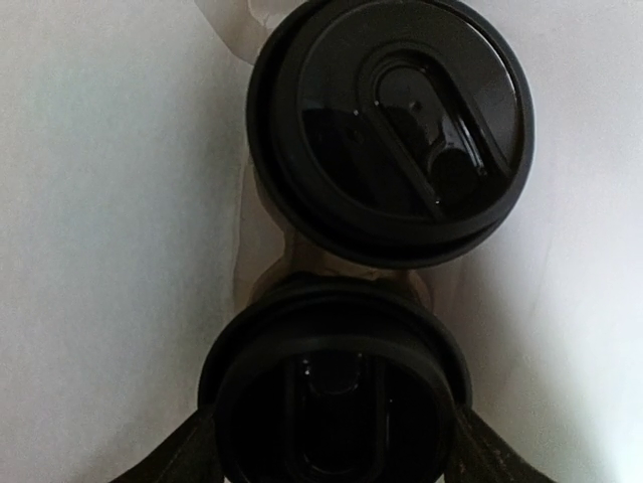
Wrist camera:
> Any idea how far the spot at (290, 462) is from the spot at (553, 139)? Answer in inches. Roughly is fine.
8 inches
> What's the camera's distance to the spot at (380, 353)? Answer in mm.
77 millimeters
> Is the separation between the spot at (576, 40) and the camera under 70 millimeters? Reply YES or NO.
NO
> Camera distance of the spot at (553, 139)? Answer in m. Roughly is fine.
0.15 meters
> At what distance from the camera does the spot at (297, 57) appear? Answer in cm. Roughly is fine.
9 centimeters
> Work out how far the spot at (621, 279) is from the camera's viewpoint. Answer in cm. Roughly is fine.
14 centimeters
